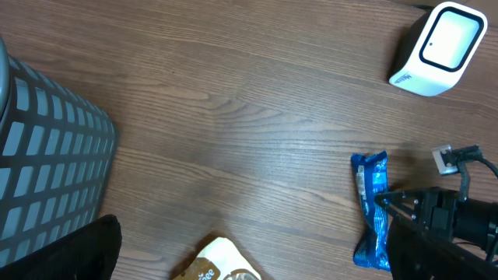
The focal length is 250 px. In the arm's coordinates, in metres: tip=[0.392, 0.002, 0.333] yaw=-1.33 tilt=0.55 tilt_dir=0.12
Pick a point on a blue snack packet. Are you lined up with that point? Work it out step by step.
Blue snack packet: pixel (369, 166)
Spot straight below the gripper: (235, 177)
Gap right in the image ≈ 0.221 m
Gap up in the image ≈ 0.020 m
Image right, in the arm's axes = (cos(yaw), sin(yaw)) = (cos(-1.33), sin(-1.33)) = (0.238, -0.971)
Image up, in the arm's axes = (-sin(yaw), cos(yaw)) = (0.971, 0.238)
Move = gap right × image right + gap up × image up = 0.221 × (0.238, -0.971) + 0.020 × (0.971, 0.238) = (0.072, -0.210) m
Target = tip + move = (0.392, 0.002) + (0.072, -0.210) = (0.464, -0.208) m
Distance to move = √(0.072² + (-0.210)²) = 0.222 m
Lined up (within 0.02 m)? 0.222 ≥ 0.02, so no
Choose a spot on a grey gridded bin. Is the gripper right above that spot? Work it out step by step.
Grey gridded bin: pixel (57, 131)
Spot straight below the gripper: (235, 177)
Gap right in the image ≈ -0.175 m
Gap up in the image ≈ 0.053 m
Image right, in the arm's axes = (cos(yaw), sin(yaw)) = (cos(-1.33), sin(-1.33)) = (0.238, -0.971)
Image up, in the arm's axes = (-sin(yaw), cos(yaw)) = (0.971, 0.238)
Move = gap right × image right + gap up × image up = -0.175 × (0.238, -0.971) + 0.053 × (0.971, 0.238) = (0.010, 0.183) m
Target = tip + move = (0.392, 0.002) + (0.010, 0.183) = (0.402, 0.185) m
Distance to move = √(0.010² + 0.183²) = 0.183 m
Lined up (within 0.02 m)? 0.183 ≥ 0.02, so no
